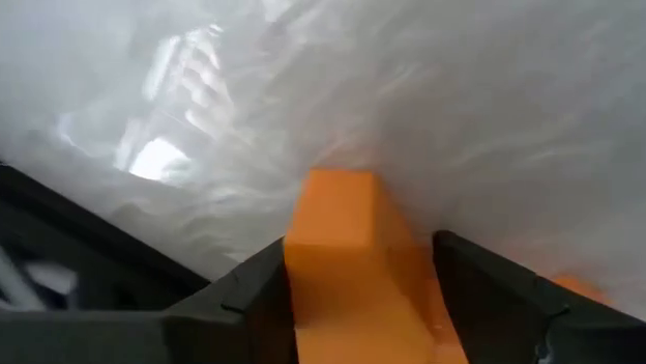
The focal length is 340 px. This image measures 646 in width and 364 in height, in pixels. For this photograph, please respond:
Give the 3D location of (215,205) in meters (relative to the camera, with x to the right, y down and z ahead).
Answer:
(-0.038, 0.008, 0.119)

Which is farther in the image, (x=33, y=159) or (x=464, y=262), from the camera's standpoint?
(x=33, y=159)

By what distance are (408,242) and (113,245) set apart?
0.356ft

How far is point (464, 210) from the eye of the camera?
0.345ft

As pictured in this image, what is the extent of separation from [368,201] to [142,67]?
0.236ft

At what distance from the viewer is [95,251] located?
122 mm

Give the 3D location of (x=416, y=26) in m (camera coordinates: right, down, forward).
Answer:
(0.022, -0.036, 0.078)

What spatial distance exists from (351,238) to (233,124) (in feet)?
0.162

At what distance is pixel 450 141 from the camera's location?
93 millimetres

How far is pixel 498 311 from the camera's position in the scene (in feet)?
0.222

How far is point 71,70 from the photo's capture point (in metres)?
0.096

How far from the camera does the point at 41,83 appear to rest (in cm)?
10.0

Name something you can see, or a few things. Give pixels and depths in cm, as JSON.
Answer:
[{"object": "orange block", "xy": [342, 241], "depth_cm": 7.7}]

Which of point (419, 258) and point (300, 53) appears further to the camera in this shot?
point (419, 258)

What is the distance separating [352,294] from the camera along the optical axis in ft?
0.273

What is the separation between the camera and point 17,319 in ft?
0.119
